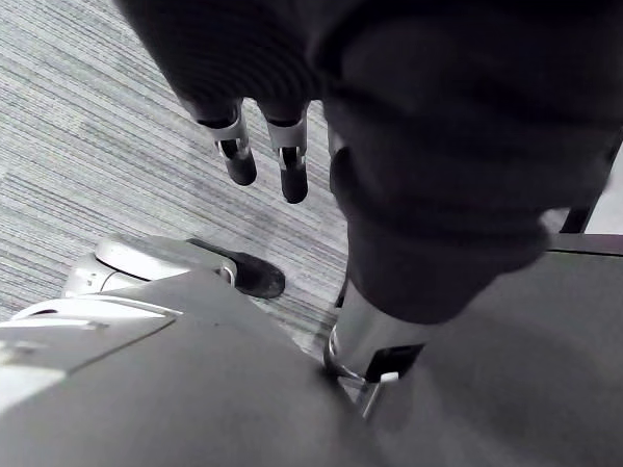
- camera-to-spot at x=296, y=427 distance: 7.7cm
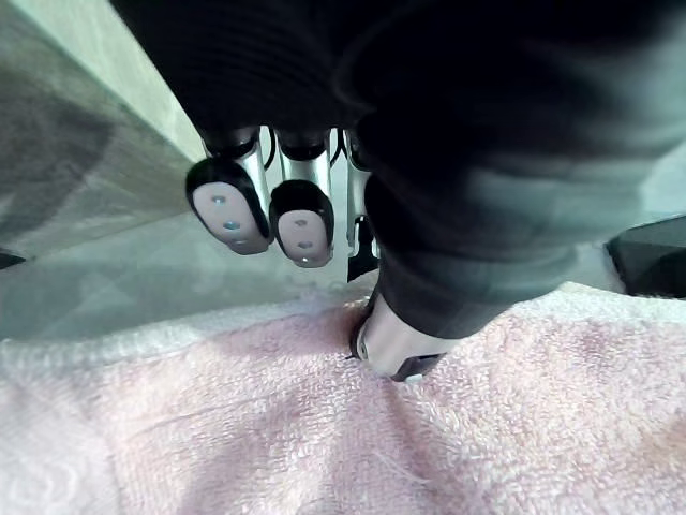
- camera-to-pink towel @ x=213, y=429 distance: 9.9cm
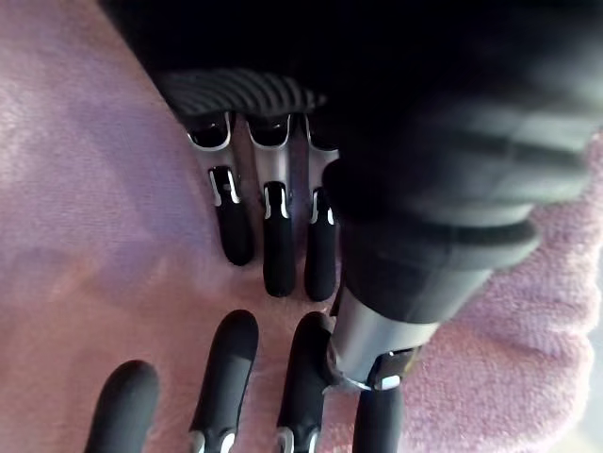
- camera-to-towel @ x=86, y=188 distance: 13.0cm
